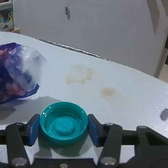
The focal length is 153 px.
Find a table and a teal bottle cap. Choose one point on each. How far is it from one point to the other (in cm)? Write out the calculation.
Table: at (123, 93), depth ≈ 21.4 cm
Teal bottle cap: at (64, 125), depth ≈ 13.5 cm
Gap across the image ≈ 9.0 cm
Depth gap = 21.4 - 13.5 = 7.9 cm
Total distance = √(gap across the image² + depth gap²) = √(9.0² + 7.9²) = 12.0 cm
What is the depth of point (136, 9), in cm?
63.2
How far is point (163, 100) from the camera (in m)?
0.20
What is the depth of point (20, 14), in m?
1.11
